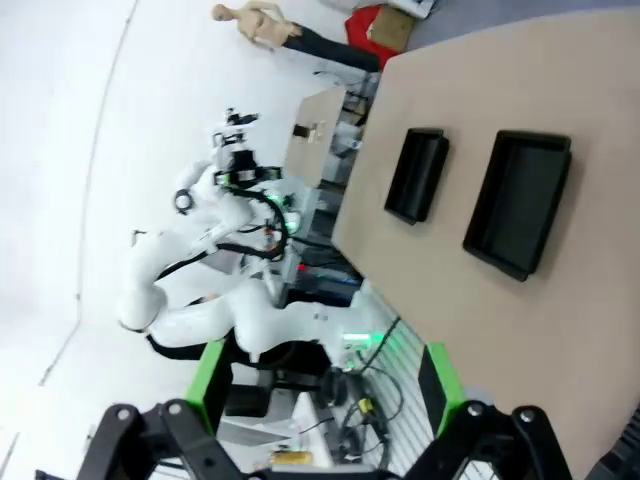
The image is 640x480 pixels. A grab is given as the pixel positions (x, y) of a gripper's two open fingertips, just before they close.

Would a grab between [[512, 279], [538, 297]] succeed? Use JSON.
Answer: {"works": false, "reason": "finger_hits_object"}

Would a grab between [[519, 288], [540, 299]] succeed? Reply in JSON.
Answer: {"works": false, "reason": "slips"}

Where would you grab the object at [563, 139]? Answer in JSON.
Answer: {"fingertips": [[541, 208], [571, 220]]}

